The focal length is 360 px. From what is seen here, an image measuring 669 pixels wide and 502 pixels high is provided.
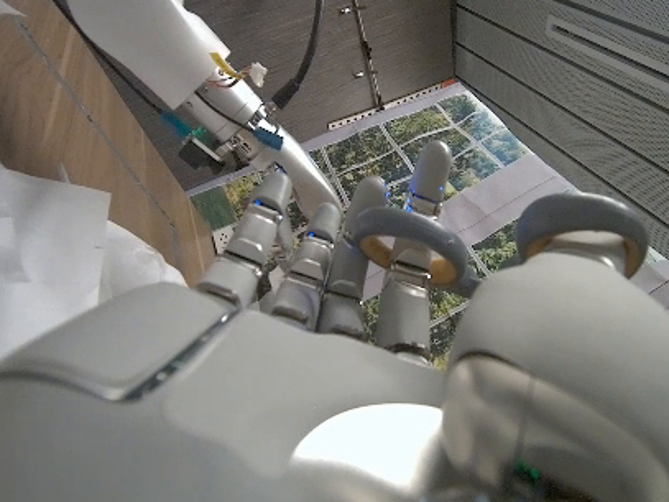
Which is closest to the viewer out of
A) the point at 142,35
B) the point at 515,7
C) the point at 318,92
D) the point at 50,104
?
the point at 142,35

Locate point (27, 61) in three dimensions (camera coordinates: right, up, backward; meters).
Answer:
(-0.320, 0.188, -0.461)

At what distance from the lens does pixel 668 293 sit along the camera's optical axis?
1.867ft

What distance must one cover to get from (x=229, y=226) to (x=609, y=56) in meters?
1.517

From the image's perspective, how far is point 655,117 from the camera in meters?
1.174

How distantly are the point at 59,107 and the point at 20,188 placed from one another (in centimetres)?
21.4

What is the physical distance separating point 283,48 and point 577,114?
146.1cm

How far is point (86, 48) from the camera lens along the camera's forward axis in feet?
2.246

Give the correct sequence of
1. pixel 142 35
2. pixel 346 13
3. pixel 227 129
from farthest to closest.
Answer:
pixel 346 13 > pixel 227 129 > pixel 142 35

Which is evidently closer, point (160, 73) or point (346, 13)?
point (160, 73)

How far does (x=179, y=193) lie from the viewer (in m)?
0.849

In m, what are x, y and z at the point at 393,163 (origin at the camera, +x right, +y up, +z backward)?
(0.174, 0.230, -1.027)

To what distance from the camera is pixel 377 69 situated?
2119 millimetres

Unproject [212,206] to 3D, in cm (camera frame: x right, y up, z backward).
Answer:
(-32.2, 11.4, -109.5)

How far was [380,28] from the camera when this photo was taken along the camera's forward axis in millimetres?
1989

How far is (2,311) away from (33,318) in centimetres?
1.8

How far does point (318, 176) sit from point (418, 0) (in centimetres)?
203.7

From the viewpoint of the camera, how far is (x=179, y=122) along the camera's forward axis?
38.7cm

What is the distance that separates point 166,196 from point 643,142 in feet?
5.345

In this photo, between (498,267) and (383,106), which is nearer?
(498,267)

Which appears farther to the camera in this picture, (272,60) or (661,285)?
(272,60)

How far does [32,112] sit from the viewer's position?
42.2 centimetres

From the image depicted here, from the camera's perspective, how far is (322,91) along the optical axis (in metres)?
2.090
